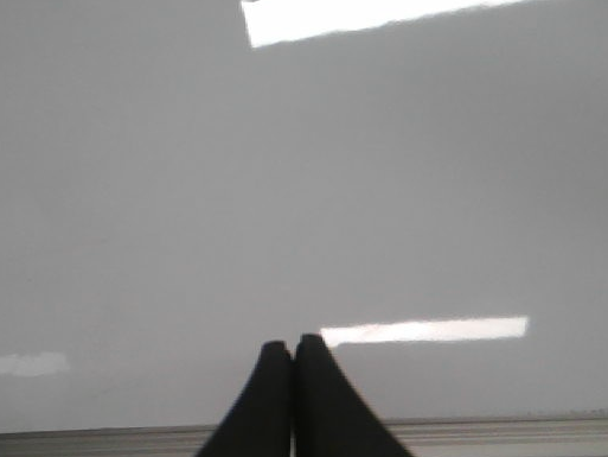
**Question:** What's the depth to the surface at [514, 280]?
**Answer:** Depth: 0.258 m.

**Question:** Quick one: depth of the surface at [341, 338]?
**Answer:** Close to 0.264 m.

**Question:** How far into the scene is the bare whiteboard @ [148, 189], counting from the camera?
**Answer:** I'd estimate 0.287 m.

**Question:** Range to the surface at [321, 299]?
**Answer:** Its depth is about 0.268 m.

**Question:** If you measured straight from the surface at [266, 233] to the bare whiteboard @ [148, 189] with a ruler, what would you get?
**Answer:** 0.064 m

**Question:** Give the 3D distance separating the surface at [514, 280] and the surface at [321, 299].
**Answer:** 0.086 m

